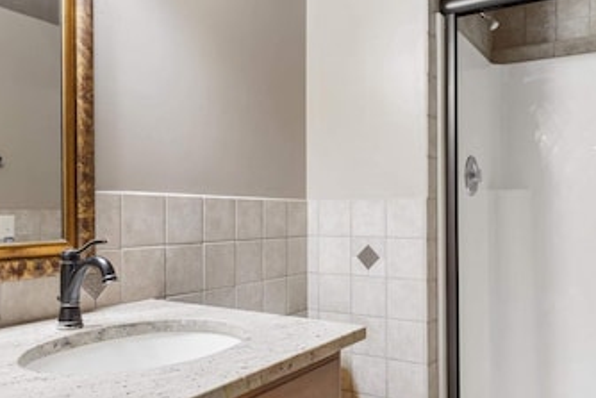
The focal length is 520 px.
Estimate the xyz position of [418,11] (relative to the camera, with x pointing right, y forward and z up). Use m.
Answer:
(0.45, 1.91, 0.70)

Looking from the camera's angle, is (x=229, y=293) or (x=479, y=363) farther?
(x=479, y=363)

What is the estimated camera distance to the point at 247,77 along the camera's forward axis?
1.86m

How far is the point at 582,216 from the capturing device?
7.35 ft

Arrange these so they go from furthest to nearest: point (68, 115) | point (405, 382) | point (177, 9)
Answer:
1. point (405, 382)
2. point (177, 9)
3. point (68, 115)

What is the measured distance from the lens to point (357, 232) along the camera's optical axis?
2.03 meters

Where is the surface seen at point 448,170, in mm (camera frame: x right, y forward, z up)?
(592, 1977, 110)

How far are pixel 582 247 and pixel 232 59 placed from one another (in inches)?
67.4

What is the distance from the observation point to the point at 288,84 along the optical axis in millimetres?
2073

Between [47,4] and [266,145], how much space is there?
87 cm

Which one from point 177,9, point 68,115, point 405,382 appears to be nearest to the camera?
point 68,115

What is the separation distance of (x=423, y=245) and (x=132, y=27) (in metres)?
1.20

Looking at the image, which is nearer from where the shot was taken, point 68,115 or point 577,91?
point 68,115

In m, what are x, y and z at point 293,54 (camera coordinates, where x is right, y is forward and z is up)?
(-0.01, 2.10, 0.58)

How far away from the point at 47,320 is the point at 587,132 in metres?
2.21

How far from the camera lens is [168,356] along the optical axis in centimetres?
121

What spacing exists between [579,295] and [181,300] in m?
1.76

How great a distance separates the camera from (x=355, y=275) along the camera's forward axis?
6.63 ft

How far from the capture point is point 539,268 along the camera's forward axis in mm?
2317

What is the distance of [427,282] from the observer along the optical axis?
188 cm

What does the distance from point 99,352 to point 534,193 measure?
6.51 feet

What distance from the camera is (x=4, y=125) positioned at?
1190 millimetres
